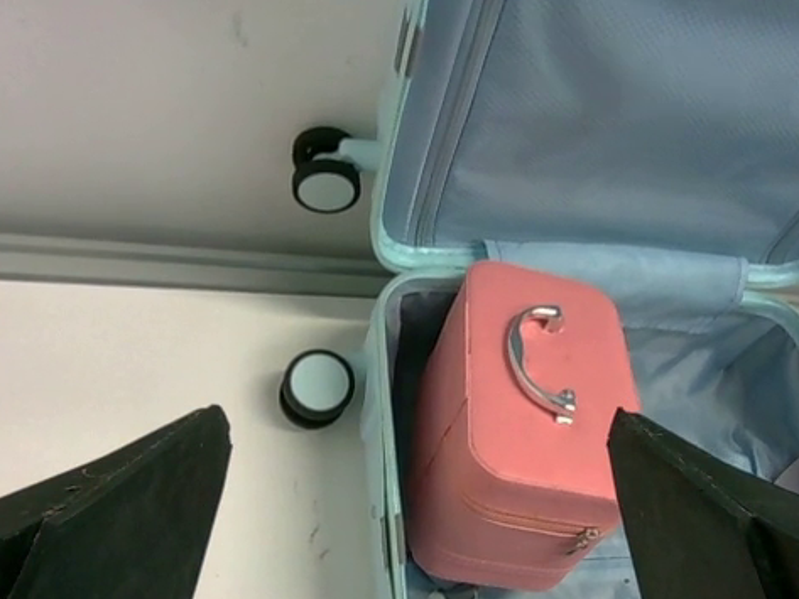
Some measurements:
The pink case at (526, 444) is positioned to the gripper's right.
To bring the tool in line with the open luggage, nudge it right.
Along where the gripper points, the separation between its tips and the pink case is 12.3 cm.
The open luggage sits 43.8 cm from the camera.
